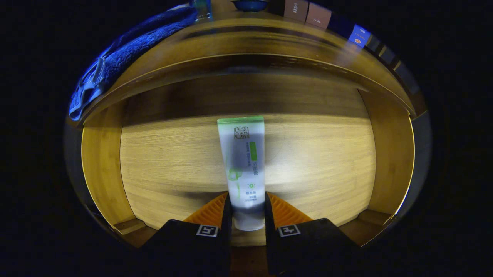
Operator: What width must the gripper clear to close on the white tube? A rough figure will do. Spell it out.
Robot: Thirty-six millimetres.
Operator: Estimate the distance from the camera to the white tube. A rough figure will do. Spell it out.
Robot: One hundred sixteen millimetres.
